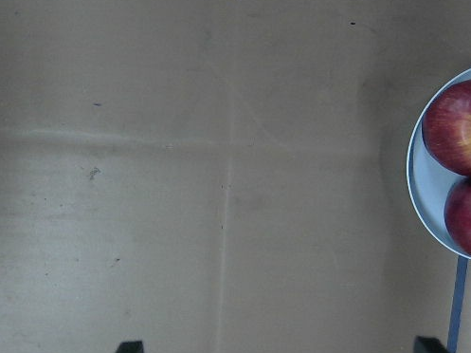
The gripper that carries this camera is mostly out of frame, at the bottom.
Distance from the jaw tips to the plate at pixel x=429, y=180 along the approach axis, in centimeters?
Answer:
Around 25.4cm to go.
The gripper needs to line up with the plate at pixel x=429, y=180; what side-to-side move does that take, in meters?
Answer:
About 0.158m to the right.
